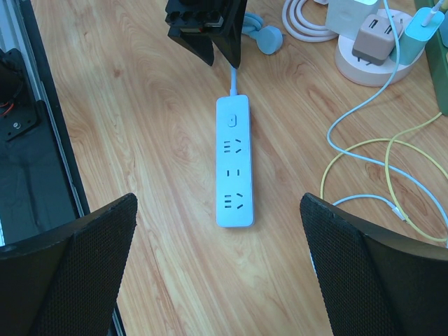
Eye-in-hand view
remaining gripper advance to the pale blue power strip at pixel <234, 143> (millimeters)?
163
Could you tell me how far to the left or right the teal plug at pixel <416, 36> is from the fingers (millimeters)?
209 to the right
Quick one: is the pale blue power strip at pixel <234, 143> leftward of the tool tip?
No.
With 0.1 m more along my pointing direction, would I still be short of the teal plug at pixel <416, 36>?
Yes.
